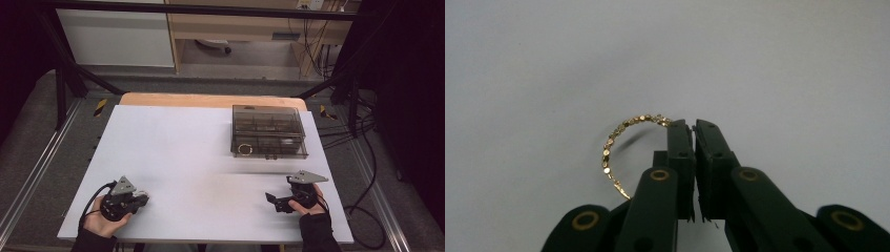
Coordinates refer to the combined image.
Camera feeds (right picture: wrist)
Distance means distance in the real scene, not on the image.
Straight-line distance, pixel <723, 51> to pixel <782, 132>: 2.6 inches.
From where the picture was taken, pixel <722, 91> is about 5.6 inches away.
From the look of it, pixel <514, 196> is 4.5 inches from the camera.
Comparing how far pixel <687, 96> and pixel <701, 217> are from the camera, the farther is pixel <687, 96>.
From where the picture was taken, pixel <723, 51> is about 6.1 inches away.
Pixel <782, 132> appears at a camera distance of 5.2 inches.
